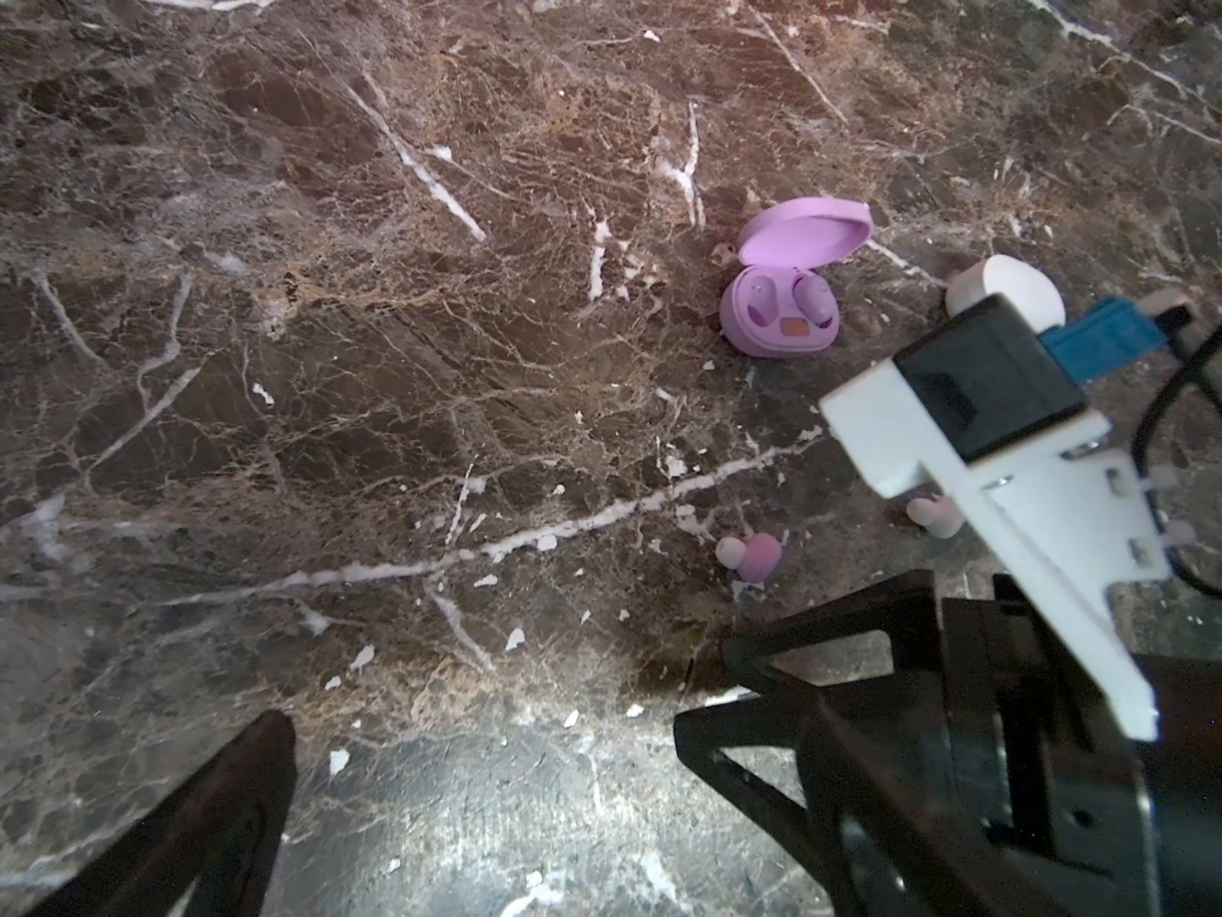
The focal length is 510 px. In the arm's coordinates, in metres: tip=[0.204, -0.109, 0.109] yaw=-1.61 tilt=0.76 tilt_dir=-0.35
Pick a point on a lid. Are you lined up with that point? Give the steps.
Lid: pixel (807, 234)
Going straight down, the gripper lands at: (458, 662)
Offset right in the image ≈ 0.140 m
Offset up in the image ≈ 0.164 m
Image right, in the arm's axes = (cos(yaw), sin(yaw)) = (cos(-1.61), sin(-1.61)) = (-0.039, -0.999)
Image up, in the arm's axes = (-sin(yaw), cos(yaw)) = (0.999, -0.039)
Move = offset right × image right + offset up × image up = 0.140 × (-0.039, -0.999) + 0.164 × (0.999, -0.039) = (0.158, -0.146) m
Goal = tip + move = (0.204, -0.109) + (0.158, -0.146) = (0.362, -0.255) m
Distance to move = √(0.158² + (-0.146)²) = 0.215 m
Lined up (within 0.02 m)? 0.215 ≥ 0.02, so no
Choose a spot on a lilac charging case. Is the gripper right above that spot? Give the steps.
Lilac charging case: pixel (781, 313)
Going straight down, the gripper lands at: (458, 662)
Offset right in the image ≈ 0.142 m
Offset up in the image ≈ 0.139 m
Image right, in the arm's axes = (cos(yaw), sin(yaw)) = (cos(-1.61), sin(-1.61)) = (-0.039, -0.999)
Image up, in the arm's axes = (-sin(yaw), cos(yaw)) = (0.999, -0.039)
Move = offset right × image right + offset up × image up = 0.142 × (-0.039, -0.999) + 0.139 × (0.999, -0.039) = (0.133, -0.147) m
Goal = tip + move = (0.204, -0.109) + (0.133, -0.147) = (0.337, -0.256) m
Distance to move = √(0.133² + (-0.147)²) = 0.198 m
Lined up (within 0.02 m)? 0.198 ≥ 0.02, so no
